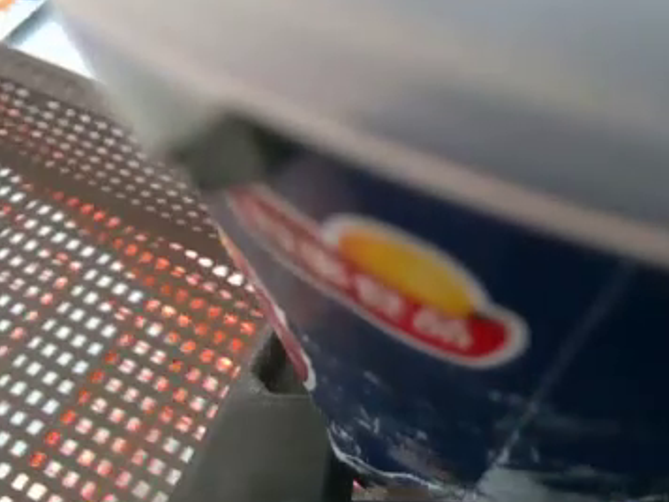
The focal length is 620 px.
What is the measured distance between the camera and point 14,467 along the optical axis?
0.316 m

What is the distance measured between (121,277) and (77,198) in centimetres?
6.2

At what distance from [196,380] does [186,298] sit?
0.046 m

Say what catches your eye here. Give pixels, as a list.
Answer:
- blue chip can (448,275)

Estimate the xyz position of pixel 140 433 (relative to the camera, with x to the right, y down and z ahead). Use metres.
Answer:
(-0.093, 0.088, 0.314)

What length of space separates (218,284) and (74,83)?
0.123 m

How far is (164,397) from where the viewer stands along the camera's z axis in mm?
320

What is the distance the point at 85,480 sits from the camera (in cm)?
30.9

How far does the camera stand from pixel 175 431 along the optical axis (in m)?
0.311

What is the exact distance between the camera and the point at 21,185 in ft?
1.292

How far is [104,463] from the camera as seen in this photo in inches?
12.29

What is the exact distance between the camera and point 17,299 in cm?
35.7

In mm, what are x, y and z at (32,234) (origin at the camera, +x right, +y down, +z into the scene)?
(-168, -10, 375)

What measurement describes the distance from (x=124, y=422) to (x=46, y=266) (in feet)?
0.344

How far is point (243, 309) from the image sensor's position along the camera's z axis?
0.333 metres
